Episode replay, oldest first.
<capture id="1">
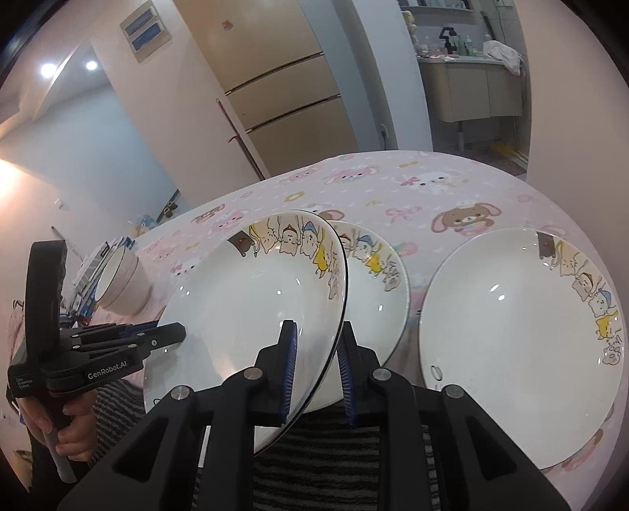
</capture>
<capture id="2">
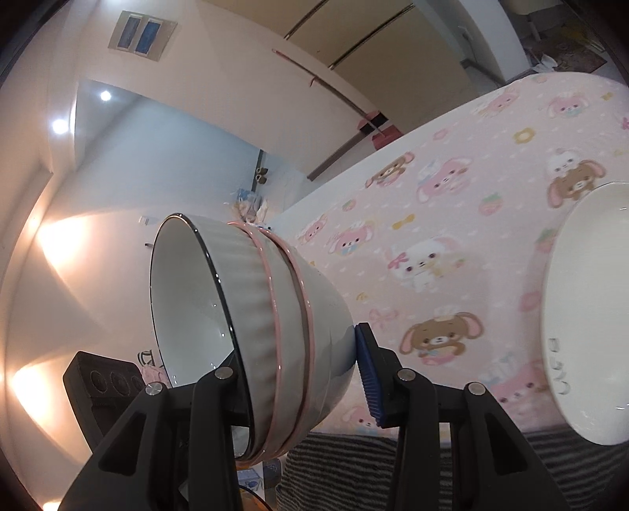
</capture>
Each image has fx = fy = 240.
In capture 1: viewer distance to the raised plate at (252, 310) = 19 cm
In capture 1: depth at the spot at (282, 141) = 115 cm
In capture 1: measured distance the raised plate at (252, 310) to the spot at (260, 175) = 151 cm
